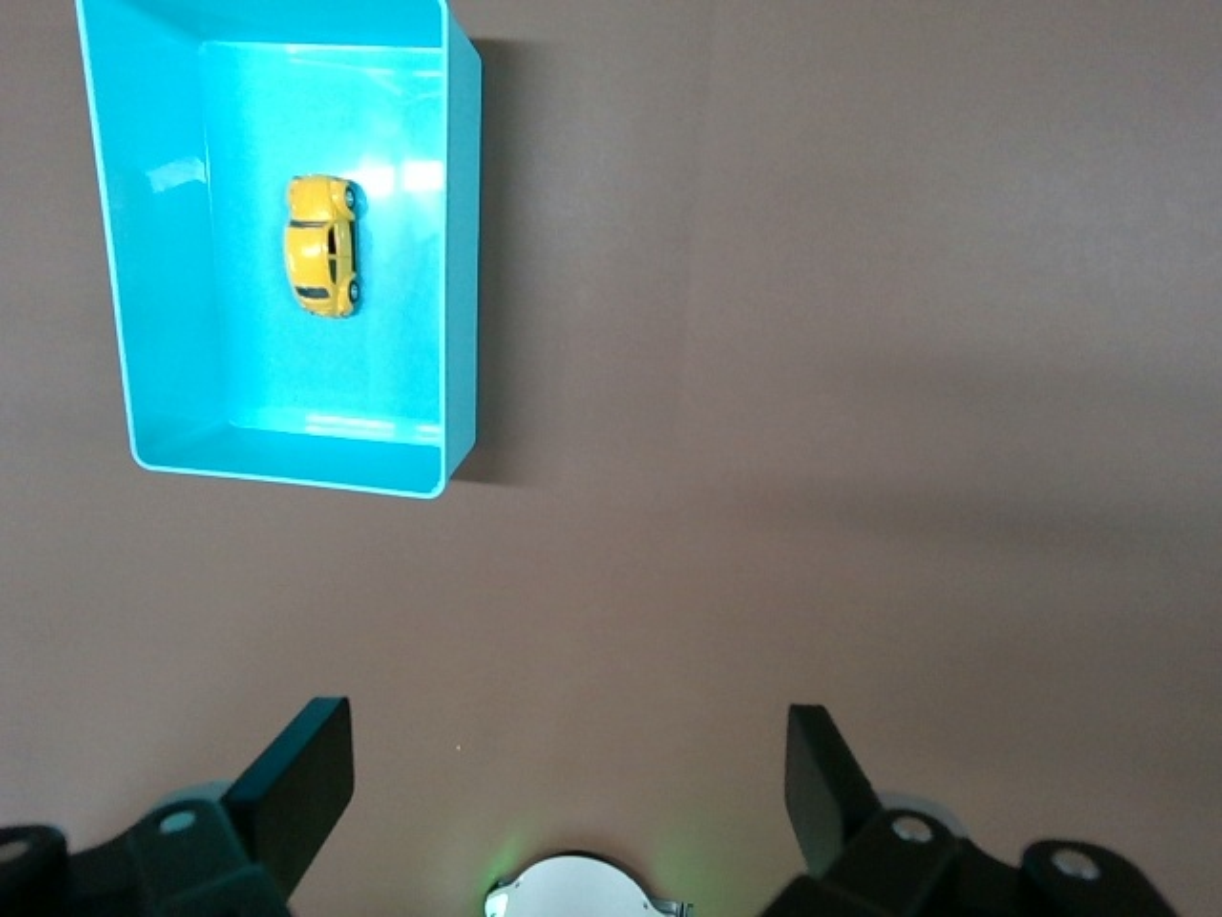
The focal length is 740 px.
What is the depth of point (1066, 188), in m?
0.511
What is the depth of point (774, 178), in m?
0.531
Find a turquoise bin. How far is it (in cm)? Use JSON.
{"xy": [222, 100], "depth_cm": 56.2}
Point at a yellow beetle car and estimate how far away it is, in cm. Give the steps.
Location: (319, 237)
Opposite edges: (318, 176), (324, 315)
Size in pixels = sqrt((324 - 318)^2 + (315 - 176)^2) = 139 px
Real size ≈ 10.2 cm
Distance from the camera = focal length * real size / size in pixels = 740 * 10.2 / 139 = 54.3 cm
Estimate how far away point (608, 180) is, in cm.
54.5
